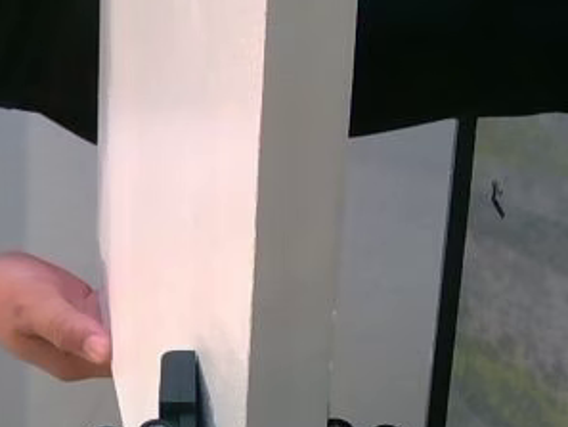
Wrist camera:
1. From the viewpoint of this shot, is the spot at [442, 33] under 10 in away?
nope
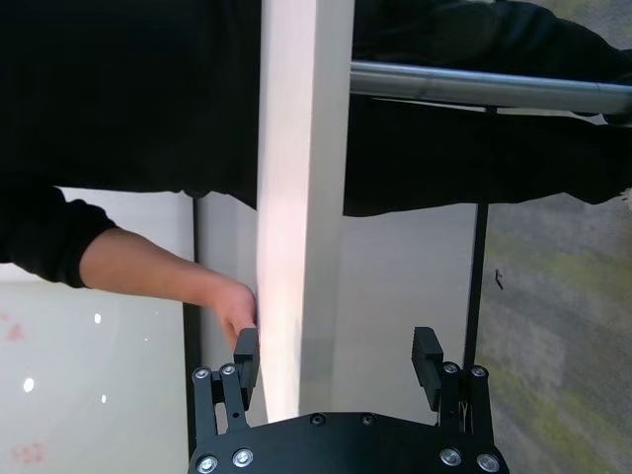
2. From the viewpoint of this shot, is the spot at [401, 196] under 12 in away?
nope
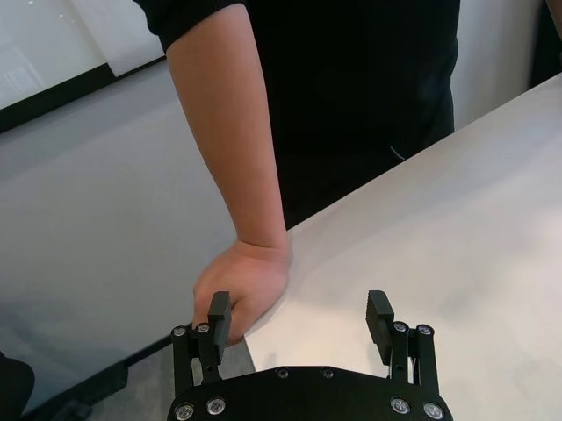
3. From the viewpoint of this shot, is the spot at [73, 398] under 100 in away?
yep
